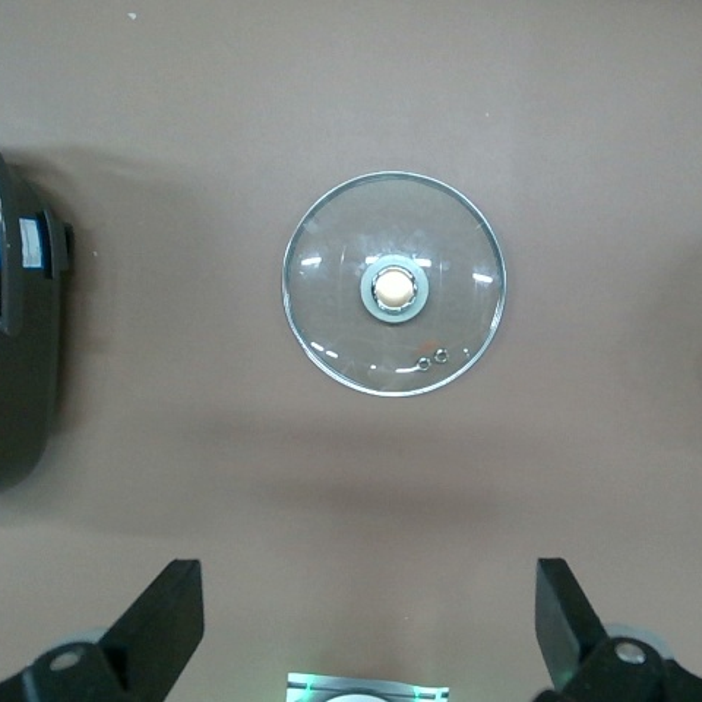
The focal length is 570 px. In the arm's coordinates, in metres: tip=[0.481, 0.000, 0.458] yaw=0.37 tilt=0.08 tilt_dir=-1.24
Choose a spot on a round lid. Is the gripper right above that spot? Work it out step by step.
Round lid: at (394, 274)
Spot straight below the gripper: (398, 343)
Offset right in the picture ≈ -0.003 m
Offset up in the picture ≈ 0.075 m
Picture right, in the arm's axes = (cos(yaw), sin(yaw)) = (cos(0.37), sin(0.37)) = (0.932, 0.362)
Picture up, in the arm's axes = (-sin(yaw), cos(yaw)) = (-0.362, 0.932)
Move = offset right × picture right + offset up × picture up = -0.003 × (0.932, 0.362) + 0.075 × (-0.362, 0.932) = (-0.030, 0.069) m
New position = tip + move = (0.481, 0.000) + (-0.030, 0.069) = (0.451, 0.069) m
Distance to move = √((-0.030)² + 0.069²) = 0.075 m
Lined up (within 0.02 m)? 0.075 ≥ 0.02, so no
